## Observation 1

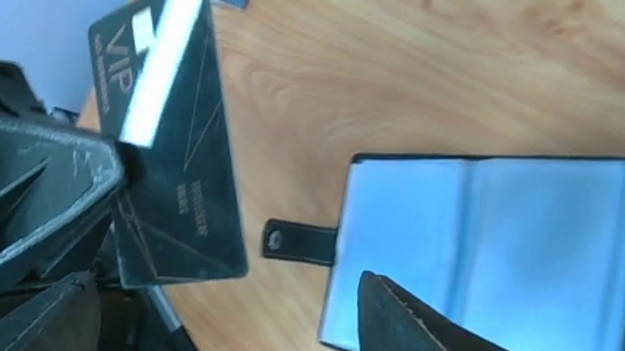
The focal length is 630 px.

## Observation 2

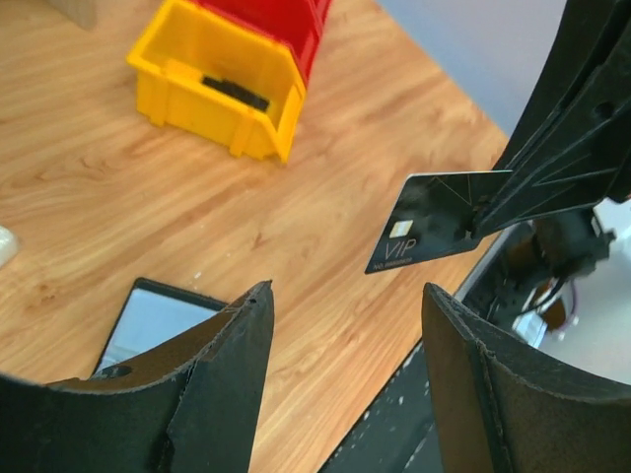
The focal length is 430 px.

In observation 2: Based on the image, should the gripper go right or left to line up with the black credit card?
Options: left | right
right
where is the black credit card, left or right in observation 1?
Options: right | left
left
